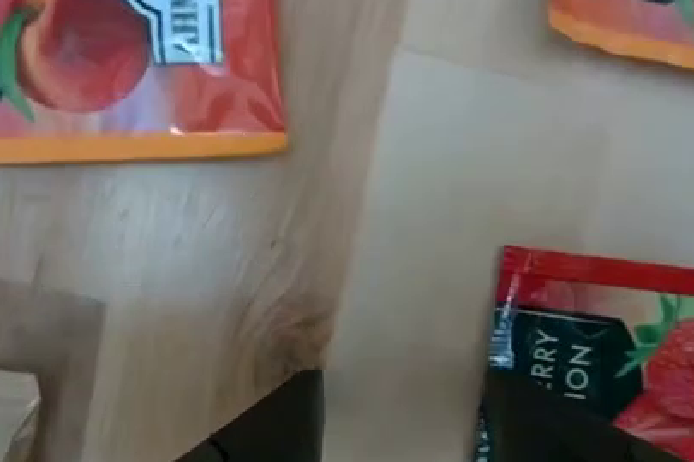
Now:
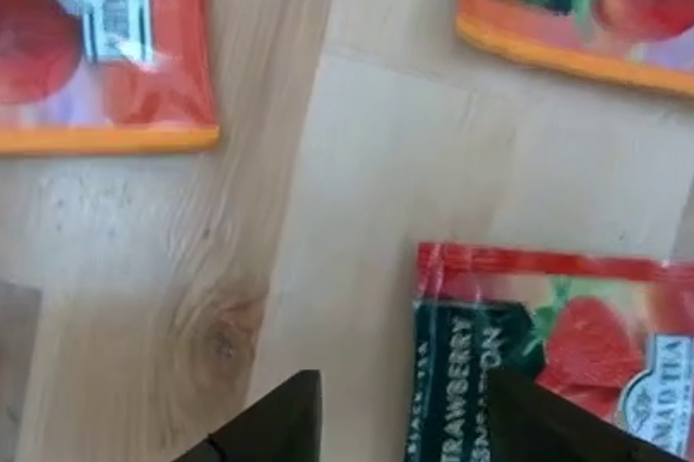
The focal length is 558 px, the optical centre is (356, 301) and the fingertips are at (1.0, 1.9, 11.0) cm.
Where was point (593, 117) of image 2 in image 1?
out of view
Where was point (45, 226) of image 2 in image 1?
[109, 236]
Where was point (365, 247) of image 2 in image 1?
[441, 260]
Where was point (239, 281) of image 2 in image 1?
[307, 295]
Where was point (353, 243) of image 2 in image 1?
[430, 254]
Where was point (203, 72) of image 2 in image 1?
[273, 76]
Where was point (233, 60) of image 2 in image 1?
[304, 62]
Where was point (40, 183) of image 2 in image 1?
[105, 192]
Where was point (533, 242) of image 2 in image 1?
[633, 253]
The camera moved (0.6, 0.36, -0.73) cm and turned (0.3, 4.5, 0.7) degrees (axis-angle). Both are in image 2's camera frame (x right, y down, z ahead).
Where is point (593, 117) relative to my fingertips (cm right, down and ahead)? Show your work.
In image 1: out of view, so can't triangulate
Estimated depth ≈ 12.1 cm
Right of the camera = (x − centre x) × depth ÷ focal length = (593 − 356) × 12.1 ÷ 558 = 5.1 cm
Down from the camera = (y − centre y) × depth ÷ focal length = (117 − 301) × 12.1 ÷ 558 = -4.0 cm
Offset = (right, down, depth) − fingertips = (5.1, -4.0, 12.1) − (1.0, 1.9, 11.0) = (4.1, -5.9, 1.1) cm
Would the fingertips close on that exact spot? no
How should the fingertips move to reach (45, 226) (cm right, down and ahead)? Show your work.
In image 1: (109, 236)
Lens distortion: small
With the camera's turn undone = (109, 236) rotated by (-0.3, -4.5, -0.7) degrees = (54, 240)
Disparity in y = 240 − 226 = 14 px
Pixels from centre = 240 − 301 = -61 px
Depth = (focal length × move down − pixels from centre × move ahead) ÷ disparity = (558 × 0.36 − (-61) × (-0.73)) ÷ 14 = (200.88 − 44.53) ÷ 14 = 156.35 ÷ 14 = 11.2 cm
Right of the camera = (x − centre x) × depth ÷ focal length = (45 − 356) × 11.2 ÷ 558 = -6.2 cm
Down from the camera = (y − centre y) × depth ÷ focal length = (226 − 301) × 11.2 ÷ 558 = -1.5 cm
Offset = (right, down, depth) − fingertips = (-6.2, -1.5, 11.2) − (1.0, 1.9, 11.0) = (-7.2, -3.4, 0.2) cm
Would the fingertips close on that exact spot? no
